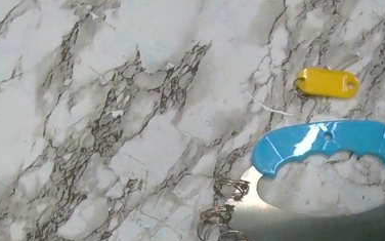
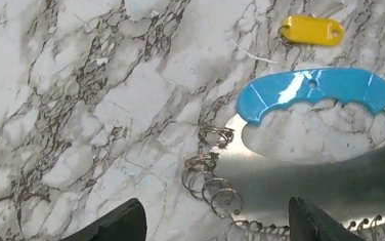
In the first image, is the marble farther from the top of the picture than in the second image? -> yes
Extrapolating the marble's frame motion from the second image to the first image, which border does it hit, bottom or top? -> bottom
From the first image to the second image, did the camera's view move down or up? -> down
